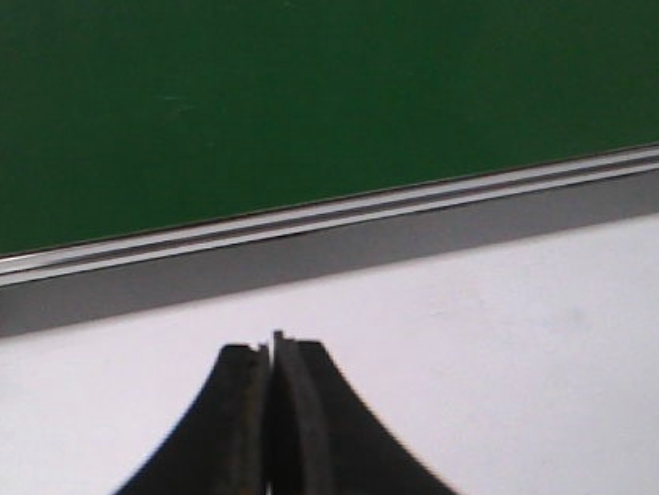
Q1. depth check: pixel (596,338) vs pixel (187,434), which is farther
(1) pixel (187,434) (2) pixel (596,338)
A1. (2)

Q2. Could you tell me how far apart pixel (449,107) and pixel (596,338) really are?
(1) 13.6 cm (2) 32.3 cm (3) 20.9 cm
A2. (1)

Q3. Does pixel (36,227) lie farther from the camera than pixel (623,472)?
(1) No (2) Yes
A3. (1)

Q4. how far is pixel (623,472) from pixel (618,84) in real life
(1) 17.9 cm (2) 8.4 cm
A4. (1)

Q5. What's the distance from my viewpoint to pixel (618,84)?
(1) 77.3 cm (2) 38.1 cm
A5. (2)

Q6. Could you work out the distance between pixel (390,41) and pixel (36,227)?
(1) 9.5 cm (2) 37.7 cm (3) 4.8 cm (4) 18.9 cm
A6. (4)

